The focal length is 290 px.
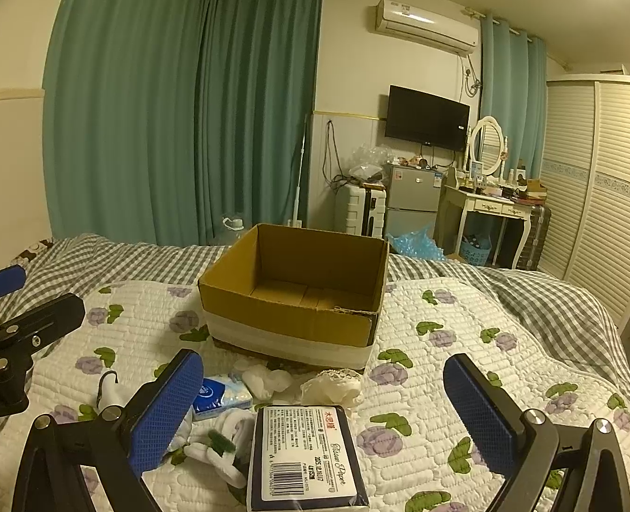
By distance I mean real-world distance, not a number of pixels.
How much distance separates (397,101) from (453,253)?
4.053 ft

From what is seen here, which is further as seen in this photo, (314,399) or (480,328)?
(480,328)

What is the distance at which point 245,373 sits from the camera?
325 millimetres

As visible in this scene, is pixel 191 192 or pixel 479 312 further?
pixel 191 192

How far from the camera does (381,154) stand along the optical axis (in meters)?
1.951

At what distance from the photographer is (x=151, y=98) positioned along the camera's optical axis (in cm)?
122.5

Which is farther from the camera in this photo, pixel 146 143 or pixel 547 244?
pixel 547 244

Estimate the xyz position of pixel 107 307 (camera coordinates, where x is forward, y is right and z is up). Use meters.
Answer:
(0.389, -0.350, -0.082)

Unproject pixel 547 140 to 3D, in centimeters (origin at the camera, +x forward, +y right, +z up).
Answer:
(198.6, 225.4, 117.5)

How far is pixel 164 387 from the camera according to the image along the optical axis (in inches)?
2.96

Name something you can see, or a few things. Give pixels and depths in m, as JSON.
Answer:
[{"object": "large tissue pack", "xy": [306, 461], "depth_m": 0.175}, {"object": "quilt", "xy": [418, 380], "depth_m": 0.331}, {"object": "small tissue packet", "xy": [222, 393], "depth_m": 0.288}, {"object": "television", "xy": [428, 119], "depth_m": 1.977}, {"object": "cardboard box", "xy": [294, 292], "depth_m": 0.488}]

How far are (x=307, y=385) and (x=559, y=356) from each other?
400mm

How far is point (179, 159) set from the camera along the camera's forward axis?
1.750 m

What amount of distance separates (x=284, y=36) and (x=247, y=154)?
1037 mm

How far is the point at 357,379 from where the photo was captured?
246 millimetres

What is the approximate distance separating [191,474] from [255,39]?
249.1 centimetres

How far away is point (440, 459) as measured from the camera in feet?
0.749

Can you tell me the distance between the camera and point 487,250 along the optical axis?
6.705ft
